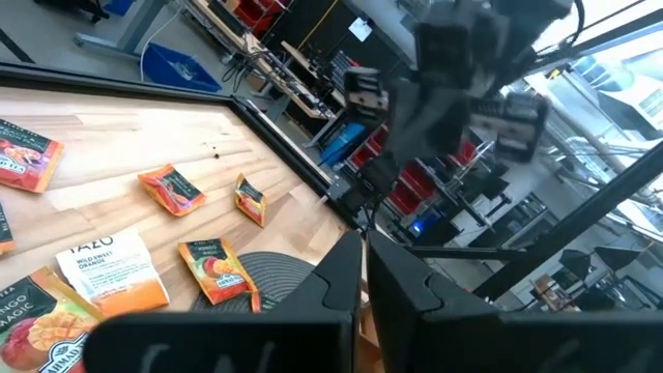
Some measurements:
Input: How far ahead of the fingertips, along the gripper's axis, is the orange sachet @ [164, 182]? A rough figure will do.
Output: 28 centimetres.
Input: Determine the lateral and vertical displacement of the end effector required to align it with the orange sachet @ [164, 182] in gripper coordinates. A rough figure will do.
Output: Left: 21 centimetres, down: 7 centimetres.
